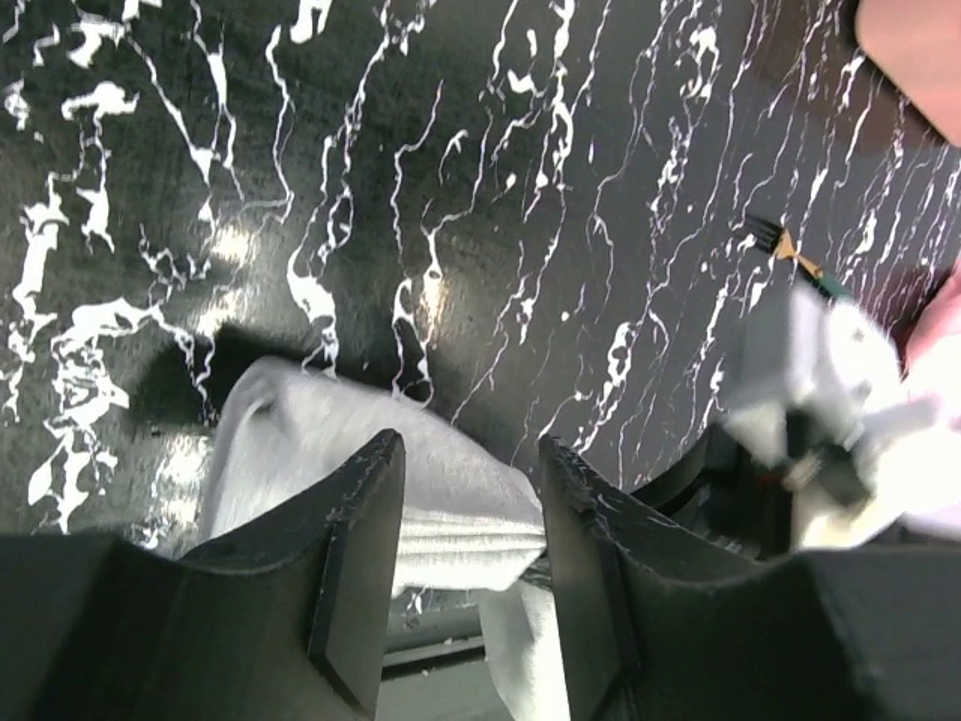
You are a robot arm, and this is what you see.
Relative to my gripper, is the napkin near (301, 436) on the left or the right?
left
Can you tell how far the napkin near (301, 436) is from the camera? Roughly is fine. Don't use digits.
twenty-three centimetres
